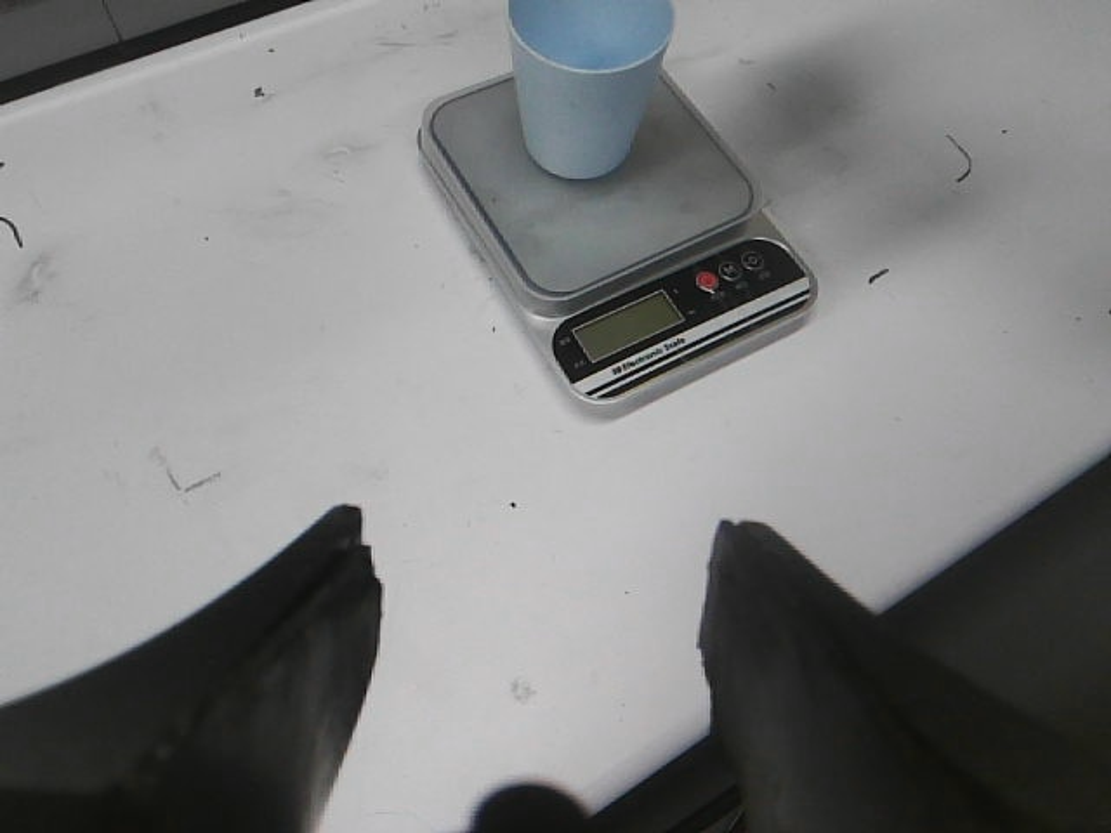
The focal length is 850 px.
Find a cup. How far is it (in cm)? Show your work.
Location: (592, 108)
Edge pixels: (516, 89), (651, 89)
Size in the image = 651 - 516 = 135 px
Real size ≈ 6.3 cm
Distance = focal length · real size / size in the image = 850 · 6.3 / 135 = 39.7 cm
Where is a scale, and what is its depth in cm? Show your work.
Location: (646, 273)
Edge pixels: (502, 282), (724, 147)
Size in the image = √((724 - 502)² + (282 - 147)²) = 260 px
Real size ≈ 14.3 cm
Distance = focal length · real size / size in the image = 850 · 14.3 / 260 = 46.8 cm
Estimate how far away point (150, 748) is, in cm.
6.4
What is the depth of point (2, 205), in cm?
46.4
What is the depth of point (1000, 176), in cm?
50.9
